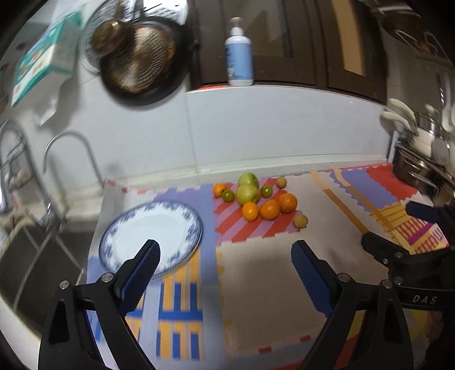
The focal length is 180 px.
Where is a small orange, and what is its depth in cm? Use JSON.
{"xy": [269, 211], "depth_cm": 32.1}
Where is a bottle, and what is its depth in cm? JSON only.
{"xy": [239, 57], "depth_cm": 30.8}
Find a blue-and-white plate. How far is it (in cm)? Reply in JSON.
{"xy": [171, 222], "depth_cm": 34.6}
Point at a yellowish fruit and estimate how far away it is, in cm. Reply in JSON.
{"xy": [281, 181], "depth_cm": 41.8}
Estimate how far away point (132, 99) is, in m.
0.306
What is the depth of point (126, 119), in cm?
35.0
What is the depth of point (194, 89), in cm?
36.2
